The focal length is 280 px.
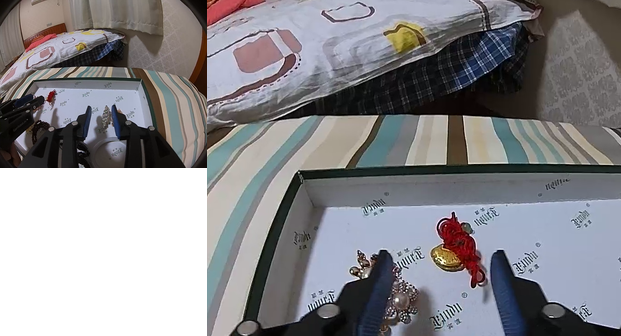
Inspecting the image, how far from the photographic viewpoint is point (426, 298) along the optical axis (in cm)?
14.4

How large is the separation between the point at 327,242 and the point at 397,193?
0.058m

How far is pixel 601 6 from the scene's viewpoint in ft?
1.734

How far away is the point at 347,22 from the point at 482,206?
20.22 inches

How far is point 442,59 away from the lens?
0.612m

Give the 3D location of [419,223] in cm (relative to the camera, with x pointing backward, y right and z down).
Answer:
(-18.2, 0.3, 3.7)

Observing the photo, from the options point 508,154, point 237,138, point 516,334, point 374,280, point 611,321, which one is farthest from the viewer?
point 237,138

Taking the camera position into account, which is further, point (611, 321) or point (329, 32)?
point (329, 32)

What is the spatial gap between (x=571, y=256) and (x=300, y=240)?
0.179 m

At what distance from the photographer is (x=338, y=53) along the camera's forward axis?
18.58 inches

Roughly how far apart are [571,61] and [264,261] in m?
0.877

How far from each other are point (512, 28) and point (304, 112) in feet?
1.749

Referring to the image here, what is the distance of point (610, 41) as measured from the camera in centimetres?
56.5

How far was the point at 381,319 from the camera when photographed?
88mm

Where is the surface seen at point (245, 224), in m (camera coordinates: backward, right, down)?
(-0.190, -0.136, 0.042)

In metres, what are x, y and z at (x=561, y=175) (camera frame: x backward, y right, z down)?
(-0.171, 0.100, 0.004)

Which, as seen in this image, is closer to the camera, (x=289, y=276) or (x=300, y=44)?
(x=289, y=276)

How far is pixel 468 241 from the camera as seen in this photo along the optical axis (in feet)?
0.520

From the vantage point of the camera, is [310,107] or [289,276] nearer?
[289,276]

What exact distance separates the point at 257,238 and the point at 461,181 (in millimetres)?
154

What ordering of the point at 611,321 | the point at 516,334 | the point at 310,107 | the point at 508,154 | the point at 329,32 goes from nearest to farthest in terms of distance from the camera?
the point at 516,334 < the point at 611,321 < the point at 508,154 < the point at 310,107 < the point at 329,32

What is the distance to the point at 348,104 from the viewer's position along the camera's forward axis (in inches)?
20.05

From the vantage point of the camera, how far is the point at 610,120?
686mm
